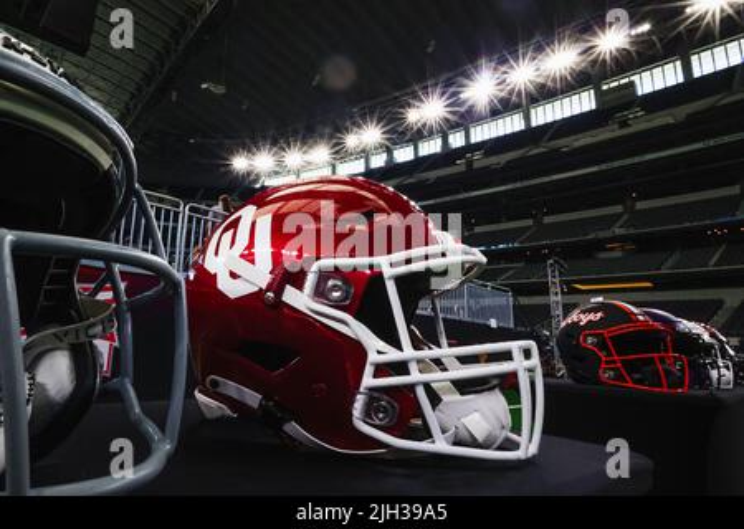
### Give the true size of the black football helmet at 620,349 along its longest axis.
[1] 0.7 ft [2] 1.7 ft [3] 0.4 ft [4] 1.0 ft
4

### From the camera, how far is the black football helmet at 620,349?
[1] 2.2 ft [2] 4.2 ft [3] 1.2 ft
2

